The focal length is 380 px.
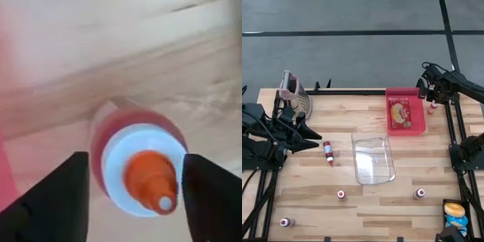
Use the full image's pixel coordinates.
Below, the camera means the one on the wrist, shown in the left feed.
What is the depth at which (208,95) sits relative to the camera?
0.701 ft

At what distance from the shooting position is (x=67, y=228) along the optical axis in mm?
76

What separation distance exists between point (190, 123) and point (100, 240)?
8.3 centimetres

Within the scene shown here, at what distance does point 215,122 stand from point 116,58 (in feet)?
0.216

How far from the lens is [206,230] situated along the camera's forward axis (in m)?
0.088

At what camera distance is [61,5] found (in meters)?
0.201

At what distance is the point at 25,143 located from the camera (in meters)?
0.208

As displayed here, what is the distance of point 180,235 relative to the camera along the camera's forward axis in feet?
0.726

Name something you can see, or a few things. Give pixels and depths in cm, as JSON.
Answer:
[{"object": "small red bottle", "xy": [139, 173], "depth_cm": 10.9}]

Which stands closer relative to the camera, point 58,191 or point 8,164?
point 58,191

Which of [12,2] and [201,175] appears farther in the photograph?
[12,2]

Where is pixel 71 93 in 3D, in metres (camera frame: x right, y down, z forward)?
(-0.028, -0.015, 0.207)

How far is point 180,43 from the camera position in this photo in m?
0.209

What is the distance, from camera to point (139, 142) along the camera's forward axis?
0.114 m

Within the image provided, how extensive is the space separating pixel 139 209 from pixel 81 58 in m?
0.112

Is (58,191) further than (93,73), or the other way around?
(93,73)

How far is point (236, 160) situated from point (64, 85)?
0.346ft

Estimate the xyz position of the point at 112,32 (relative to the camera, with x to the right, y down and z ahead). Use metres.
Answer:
(-0.005, -0.048, 0.205)
